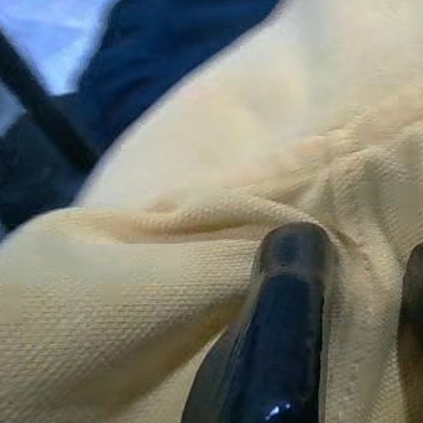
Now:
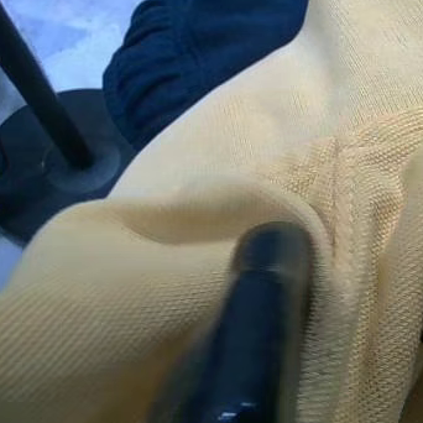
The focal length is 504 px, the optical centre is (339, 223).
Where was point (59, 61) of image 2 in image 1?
[58, 62]
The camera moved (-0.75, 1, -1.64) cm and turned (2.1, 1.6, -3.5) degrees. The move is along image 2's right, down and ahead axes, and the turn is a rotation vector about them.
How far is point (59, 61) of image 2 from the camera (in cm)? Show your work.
Same point in image 1: (58, 62)
Lens distortion: small
Without the rotation = (58, 62) rotated by (-2.1, -1.6, 3.5) degrees = (53, 62)
Parallax in x = 53 - 59 = -6 px, too small to triangulate
Estimated depth: about 93.5 cm
